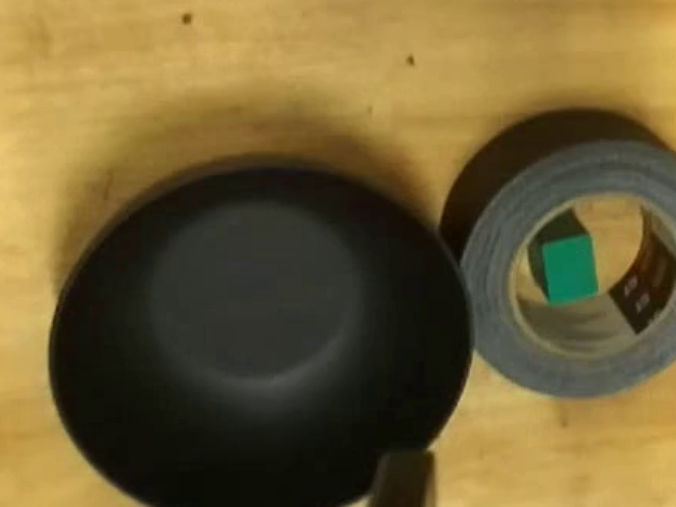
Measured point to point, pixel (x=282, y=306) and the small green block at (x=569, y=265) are 5.2 in apart.
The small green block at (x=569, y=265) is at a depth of 20.0 in.
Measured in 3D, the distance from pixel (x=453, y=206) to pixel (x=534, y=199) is 1.8 in.
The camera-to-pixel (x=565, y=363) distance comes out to 20.2 in.
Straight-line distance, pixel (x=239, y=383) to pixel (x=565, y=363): 6.0 in.
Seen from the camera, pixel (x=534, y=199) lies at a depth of 18.8 in.
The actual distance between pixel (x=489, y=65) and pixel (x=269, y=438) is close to 7.8 in.
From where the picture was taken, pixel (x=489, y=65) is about 19.8 in away.
